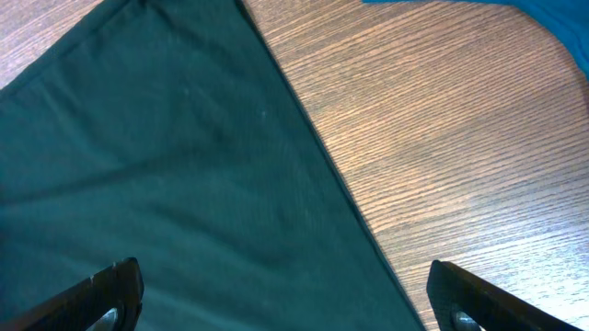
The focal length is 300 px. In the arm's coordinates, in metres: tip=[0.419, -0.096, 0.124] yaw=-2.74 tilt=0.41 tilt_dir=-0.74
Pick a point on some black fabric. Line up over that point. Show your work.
Black fabric: pixel (167, 166)
Spot straight below the gripper: (323, 200)
Error right in the picture ≈ -0.133 m
Error up in the picture ≈ 0.023 m
Picture right, in the arm's axes = (cos(yaw), sin(yaw)) = (cos(-2.74), sin(-2.74)) = (-0.920, -0.391)
Picture up, in the arm's axes = (-sin(yaw), cos(yaw)) = (0.391, -0.920)
Move = error right * picture right + error up * picture up = -0.133 * (-0.920, -0.391) + 0.023 * (0.391, -0.920) = (0.131, 0.031) m
Goal = tip + move = (0.419, -0.096) + (0.131, 0.031) = (0.550, -0.065) m
Length of the move = sqrt(0.131^2 + 0.031^2) = 0.135 m
Lined up to begin with (within 0.02 m)? 0.135 >= 0.02, so no
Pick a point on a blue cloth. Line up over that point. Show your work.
Blue cloth: pixel (563, 15)
Spot straight below the gripper: (323, 200)
Error right in the picture ≈ 0.145 m
Error up in the picture ≈ 0.121 m
Picture right, in the arm's axes = (cos(yaw), sin(yaw)) = (cos(-2.74), sin(-2.74)) = (-0.920, -0.391)
Picture up, in the arm's axes = (-sin(yaw), cos(yaw)) = (0.391, -0.920)
Move = error right * picture right + error up * picture up = 0.145 * (-0.920, -0.391) + 0.121 * (0.391, -0.920) = (-0.086, -0.168) m
Goal = tip + move = (0.419, -0.096) + (-0.086, -0.168) = (0.333, -0.264) m
Length of the move = sqrt((-0.086)^2 + (-0.168)^2) = 0.189 m
Lined up to begin with (within 0.02 m)? 0.189 >= 0.02, so no
